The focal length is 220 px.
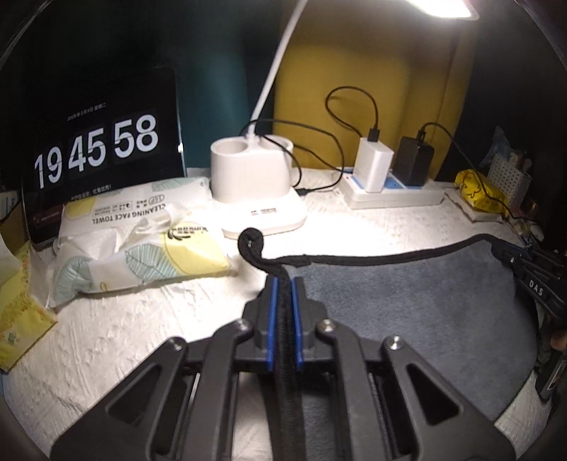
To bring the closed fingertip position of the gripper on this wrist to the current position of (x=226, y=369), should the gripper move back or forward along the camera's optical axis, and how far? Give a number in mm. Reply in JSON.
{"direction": "back", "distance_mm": 76}

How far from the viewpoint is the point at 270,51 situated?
20.3 centimetres

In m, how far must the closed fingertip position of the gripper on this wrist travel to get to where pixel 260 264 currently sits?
0.022

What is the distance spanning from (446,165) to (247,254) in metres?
0.427

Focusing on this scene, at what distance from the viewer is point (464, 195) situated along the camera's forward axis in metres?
0.270

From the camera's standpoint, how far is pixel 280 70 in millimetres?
218

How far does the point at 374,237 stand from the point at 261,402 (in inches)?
7.63

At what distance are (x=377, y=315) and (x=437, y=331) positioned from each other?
0.060 meters

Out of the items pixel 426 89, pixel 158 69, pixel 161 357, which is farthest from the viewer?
pixel 426 89

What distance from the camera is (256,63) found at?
211 mm

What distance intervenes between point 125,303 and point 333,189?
0.903 ft

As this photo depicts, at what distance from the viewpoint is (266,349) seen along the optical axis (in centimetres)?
6.9

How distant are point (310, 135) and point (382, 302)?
23.5 centimetres

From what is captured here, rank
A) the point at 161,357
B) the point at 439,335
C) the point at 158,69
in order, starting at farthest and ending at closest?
the point at 158,69
the point at 439,335
the point at 161,357

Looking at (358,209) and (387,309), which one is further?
(358,209)

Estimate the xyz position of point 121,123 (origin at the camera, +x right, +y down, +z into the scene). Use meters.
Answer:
(-0.185, -0.121, 0.178)

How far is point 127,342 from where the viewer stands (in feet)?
0.374

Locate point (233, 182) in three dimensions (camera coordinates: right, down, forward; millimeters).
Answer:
(-51, -50, 222)

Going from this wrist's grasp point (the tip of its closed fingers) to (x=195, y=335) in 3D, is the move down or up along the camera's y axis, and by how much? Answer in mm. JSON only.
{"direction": "down", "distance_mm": 39}

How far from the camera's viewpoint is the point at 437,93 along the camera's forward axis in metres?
0.223

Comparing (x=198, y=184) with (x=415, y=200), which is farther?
(x=415, y=200)

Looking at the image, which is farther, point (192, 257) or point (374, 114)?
point (374, 114)

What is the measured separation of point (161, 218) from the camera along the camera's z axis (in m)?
0.160

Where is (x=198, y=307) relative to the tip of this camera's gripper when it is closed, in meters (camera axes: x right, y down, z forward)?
(-0.062, 0.024, 0.017)

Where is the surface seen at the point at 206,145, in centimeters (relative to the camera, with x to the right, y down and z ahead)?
(-9.6, -10.5, 25.0)

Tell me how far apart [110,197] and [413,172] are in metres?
0.376

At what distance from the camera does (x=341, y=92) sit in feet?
0.782
